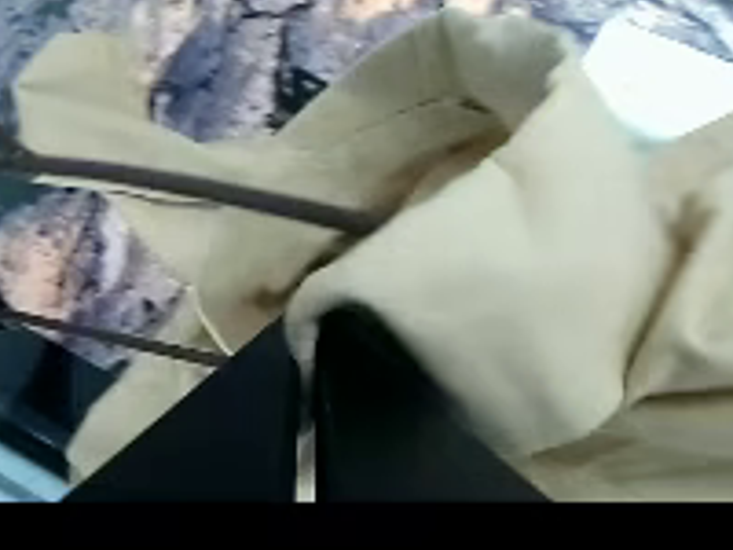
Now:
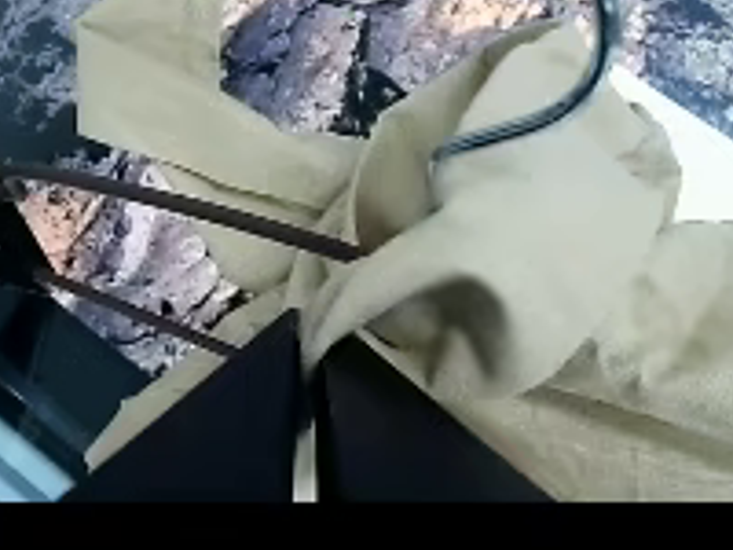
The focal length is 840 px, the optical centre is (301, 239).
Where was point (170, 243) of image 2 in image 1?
[143, 250]
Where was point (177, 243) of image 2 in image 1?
[149, 249]
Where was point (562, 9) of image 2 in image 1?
out of view
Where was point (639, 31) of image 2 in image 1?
out of view
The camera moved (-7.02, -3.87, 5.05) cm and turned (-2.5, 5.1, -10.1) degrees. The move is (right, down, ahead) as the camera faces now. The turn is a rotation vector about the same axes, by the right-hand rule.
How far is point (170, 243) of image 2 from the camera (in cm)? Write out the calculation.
Match in image 1: (143, 250)
Lens distortion: small
Corrected for the turn = (143, 250) rotated by (2.5, -5.1, 10.1) degrees = (68, 178)
Disparity in x = 68 - 170 = -102 px
Pixels from centre = 68 - 301 = -233 px
Depth = (focal length · move right - pixels from centre · move ahead) / disparity = (840 · (-7.02) - (-233) · 5.05) / (-102) = (-5896.8 - (-1176.65)) / (-102) = -4720.15 / (-102) = 46.3 cm
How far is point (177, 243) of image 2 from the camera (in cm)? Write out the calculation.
Match in image 1: (149, 249)
Lens distortion: small
Corrected for the turn = (149, 249) rotated by (2.5, -5.1, 10.1) degrees = (74, 178)
Disparity in x = 74 - 177 = -103 px
Pixels from centre = 74 - 301 = -227 px
Depth = (focal length · move right - pixels from centre · move ahead) / disparity = (840 · (-7.02) - (-227) · 5.05) / (-103) = (-5896.8 - (-1146.35)) / (-103) = -4750.45 / (-103) = 46.1 cm
